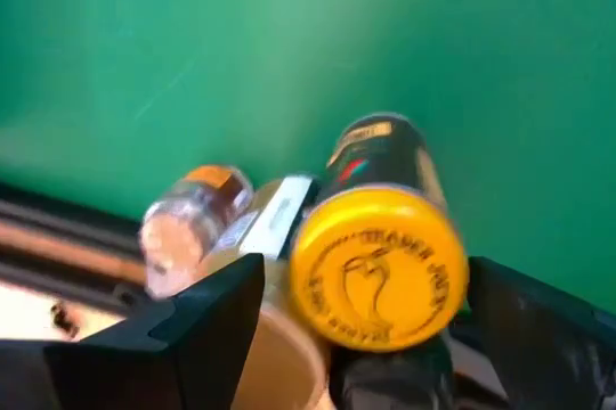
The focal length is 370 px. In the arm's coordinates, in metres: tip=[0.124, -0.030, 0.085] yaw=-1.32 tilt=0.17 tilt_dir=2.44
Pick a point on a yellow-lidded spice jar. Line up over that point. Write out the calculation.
Yellow-lidded spice jar: at (380, 256)
Going straight down, the gripper lands at: (354, 273)
Gap right in the image ≈ 0.006 m
Gap up in the image ≈ 0.012 m
Image right, in the arm's axes = (cos(yaw), sin(yaw)) = (cos(-1.32), sin(-1.32)) = (0.248, -0.969)
Image up, in the arm's axes = (-sin(yaw), cos(yaw)) = (0.969, 0.248)
Move = gap right × image right + gap up × image up = 0.006 × (0.248, -0.969) + 0.012 × (0.969, 0.248) = (0.013, -0.003) m
Target = tip + move = (0.124, -0.030) + (0.013, -0.003) = (0.137, -0.033) m
Length of the move = √(0.013² + (-0.003)²) = 0.013 m
Lined up to begin with (within 0.02 m)? 0.013 < 0.02, so yes
